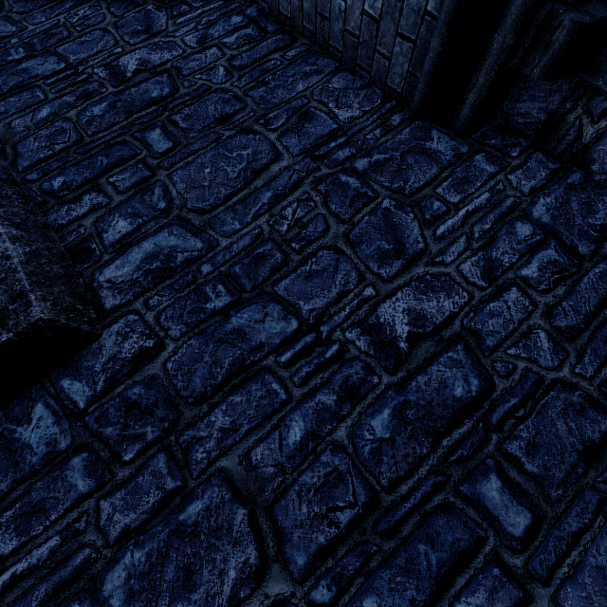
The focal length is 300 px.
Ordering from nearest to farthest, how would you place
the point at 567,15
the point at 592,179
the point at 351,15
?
1. the point at 567,15
2. the point at 592,179
3. the point at 351,15

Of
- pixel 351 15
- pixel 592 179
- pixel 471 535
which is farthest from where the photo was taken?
pixel 351 15

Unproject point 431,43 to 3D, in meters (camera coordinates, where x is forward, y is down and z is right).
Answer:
(2.16, -1.85, 0.91)

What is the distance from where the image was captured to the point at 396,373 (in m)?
1.88

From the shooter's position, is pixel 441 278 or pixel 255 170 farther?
pixel 255 170

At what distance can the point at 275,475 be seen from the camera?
1.70m

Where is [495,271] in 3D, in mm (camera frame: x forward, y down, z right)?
(2113, -221, 1337)

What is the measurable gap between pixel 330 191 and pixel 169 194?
1283mm

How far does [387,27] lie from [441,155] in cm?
106

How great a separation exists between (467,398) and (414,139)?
209cm

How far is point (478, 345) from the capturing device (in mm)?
1933

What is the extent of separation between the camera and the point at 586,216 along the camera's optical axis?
7.39 feet

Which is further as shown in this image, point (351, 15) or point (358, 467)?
point (351, 15)

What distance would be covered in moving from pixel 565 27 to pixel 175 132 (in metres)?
2.77

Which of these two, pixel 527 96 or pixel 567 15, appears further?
pixel 527 96

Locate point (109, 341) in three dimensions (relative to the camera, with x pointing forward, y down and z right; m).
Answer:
(2.00, 0.25, -1.28)

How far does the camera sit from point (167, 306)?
6.81ft

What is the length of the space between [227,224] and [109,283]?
36.6 inches

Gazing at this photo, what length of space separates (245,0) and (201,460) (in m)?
4.54

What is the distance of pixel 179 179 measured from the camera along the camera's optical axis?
8.11ft

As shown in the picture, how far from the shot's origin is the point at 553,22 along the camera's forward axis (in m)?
1.76

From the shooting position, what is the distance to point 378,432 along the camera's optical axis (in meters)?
1.77

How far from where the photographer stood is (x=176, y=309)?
6.78 ft
